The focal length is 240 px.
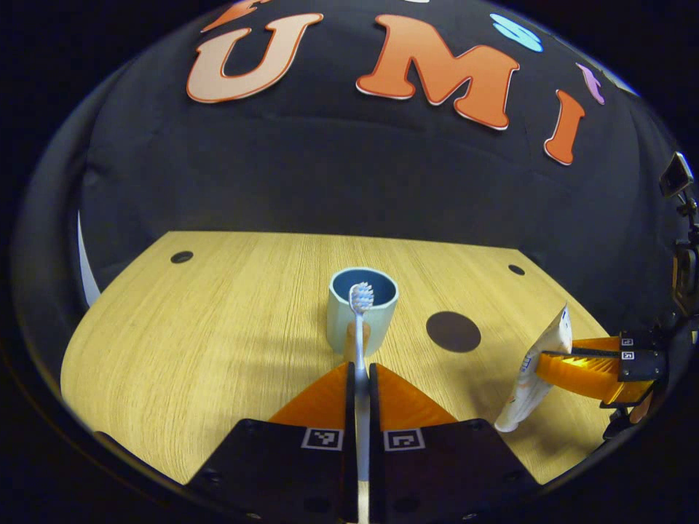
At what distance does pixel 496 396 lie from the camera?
0.22 metres

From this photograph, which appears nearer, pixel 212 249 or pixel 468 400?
pixel 468 400

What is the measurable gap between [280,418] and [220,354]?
236mm

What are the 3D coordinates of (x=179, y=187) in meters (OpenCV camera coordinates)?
(-0.451, -0.225, 0.464)

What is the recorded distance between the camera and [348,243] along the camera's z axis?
1.920 feet

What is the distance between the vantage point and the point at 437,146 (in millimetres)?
464

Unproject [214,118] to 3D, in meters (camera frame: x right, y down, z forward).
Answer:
(-0.317, -0.375, 0.371)

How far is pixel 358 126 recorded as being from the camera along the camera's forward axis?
431mm

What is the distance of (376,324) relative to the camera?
0.25m

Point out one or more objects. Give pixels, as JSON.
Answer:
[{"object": "toothbrush", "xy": [360, 343]}]

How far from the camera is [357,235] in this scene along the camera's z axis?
2.039 ft

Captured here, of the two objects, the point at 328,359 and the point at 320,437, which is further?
the point at 328,359

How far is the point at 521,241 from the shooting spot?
2.206 ft

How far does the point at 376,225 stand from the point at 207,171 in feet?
1.54

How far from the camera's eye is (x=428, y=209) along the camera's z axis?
58.0cm

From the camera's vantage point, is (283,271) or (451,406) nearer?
(451,406)

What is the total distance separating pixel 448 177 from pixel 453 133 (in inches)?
5.24

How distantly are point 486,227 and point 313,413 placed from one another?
0.73 metres
